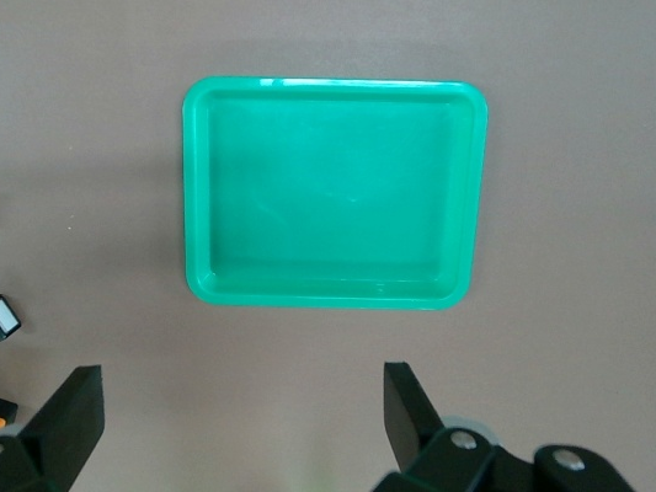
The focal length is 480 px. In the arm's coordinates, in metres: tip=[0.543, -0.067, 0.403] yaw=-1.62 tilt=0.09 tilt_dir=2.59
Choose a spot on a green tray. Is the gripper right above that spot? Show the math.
Green tray: at (334, 197)
Where the gripper would land: (277, 182)
Offset right in the picture ≈ 0.067 m
Offset up in the picture ≈ -0.018 m
Picture right, in the arm's axes = (cos(yaw), sin(yaw)) = (cos(-1.62), sin(-1.62)) = (-0.049, -0.999)
Picture up, in the arm's axes = (-sin(yaw), cos(yaw)) = (0.999, -0.049)
Move = offset right · picture right + offset up · picture up = 0.067 · (-0.049, -0.999) + (-0.018) · (0.999, -0.049) = (-0.021, -0.066) m
New position = tip + move = (0.543, -0.067) + (-0.021, -0.066) = (0.522, -0.133) m
Length of the move = √((-0.021)² + (-0.066)²) = 0.069 m
Lined up (within 0.02 m)? 0.069 ≥ 0.02, so no
